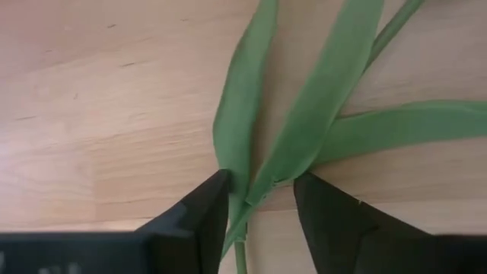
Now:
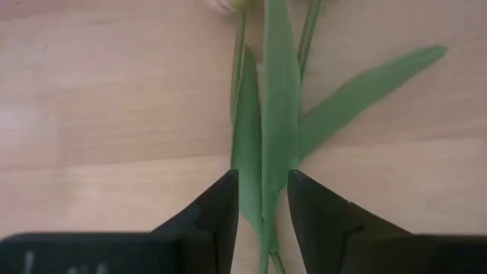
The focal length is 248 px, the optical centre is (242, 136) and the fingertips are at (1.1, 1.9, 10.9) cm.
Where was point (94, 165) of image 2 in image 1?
[129, 219]
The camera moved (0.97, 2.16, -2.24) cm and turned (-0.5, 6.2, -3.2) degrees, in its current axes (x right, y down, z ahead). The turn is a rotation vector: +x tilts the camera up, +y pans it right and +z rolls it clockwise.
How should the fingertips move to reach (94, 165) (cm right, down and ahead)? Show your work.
Match in image 1: (129, 219)
Lens distortion: small
Corrected for the turn = (129, 219) rotated by (0.5, -6.2, 3.2) degrees = (90, 214)
Disparity in y = 214 - 165 = 49 px
Pixels from centre = 214 - 136 = 78 px
Depth = (focal length · move down - pixels from centre · move ahead) / disparity = (248 · 2.16 - 78 · (-2.24)) / 49 = (535.68 - (-174.72)) / 49 = 710.4 / 49 = 14.5 cm
Right of the camera = (x - centre x) · depth / focal length = (94 - 242) · 14.5 / 248 = -8.7 cm
Down from the camera = (y - centre y) · depth / focal length = (165 - 136) · 14.5 / 248 = 1.7 cm
Offset = (right, down, depth) - fingertips = (-8.7, 1.7, 14.5) - (1.1, 1.9, 10.9) = (-9.8, -0.2, 3.6) cm
Between the fingers? no
